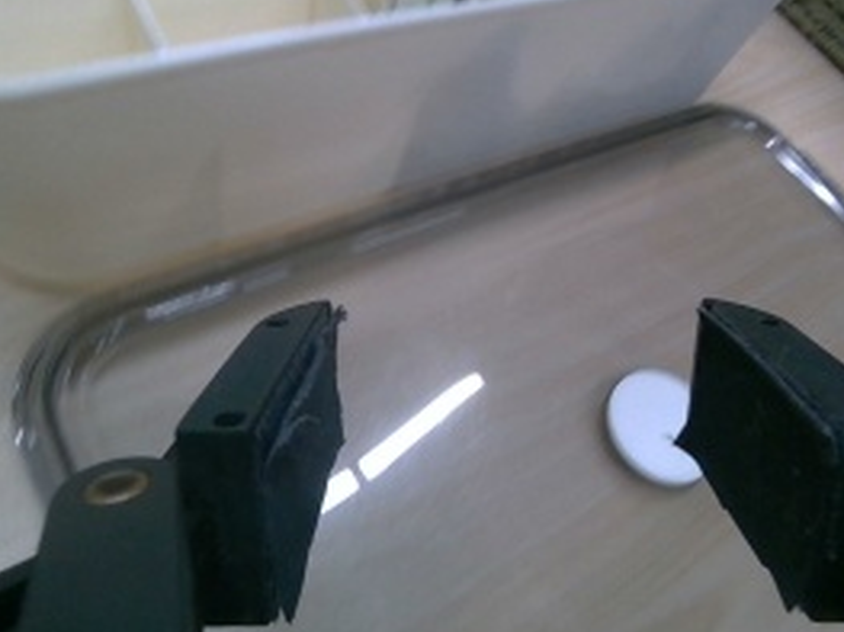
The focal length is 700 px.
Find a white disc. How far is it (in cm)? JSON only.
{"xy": [649, 425], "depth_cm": 20.3}
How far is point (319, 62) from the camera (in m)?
0.155
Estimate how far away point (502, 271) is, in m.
0.225
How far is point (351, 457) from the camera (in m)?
0.180
